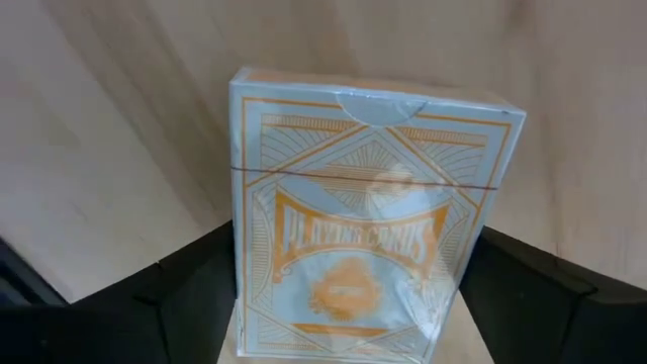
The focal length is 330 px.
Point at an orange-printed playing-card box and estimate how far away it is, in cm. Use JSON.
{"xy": [369, 158], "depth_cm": 7.6}
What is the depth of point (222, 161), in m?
0.10
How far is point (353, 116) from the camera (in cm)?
7.1
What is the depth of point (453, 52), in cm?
8.8
